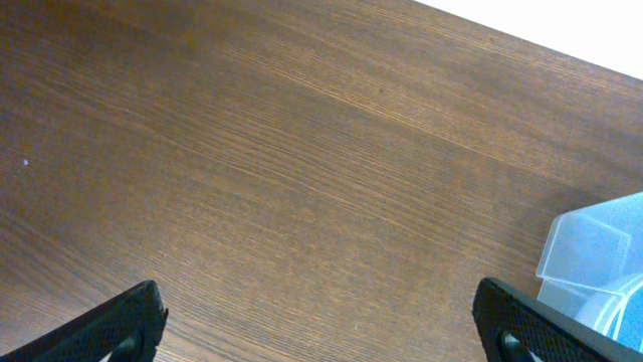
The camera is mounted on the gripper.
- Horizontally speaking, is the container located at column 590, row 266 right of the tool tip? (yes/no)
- Yes.
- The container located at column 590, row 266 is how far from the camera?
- 31 cm.
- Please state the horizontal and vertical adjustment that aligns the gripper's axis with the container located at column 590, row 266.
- Right by 25 cm, down by 13 cm.
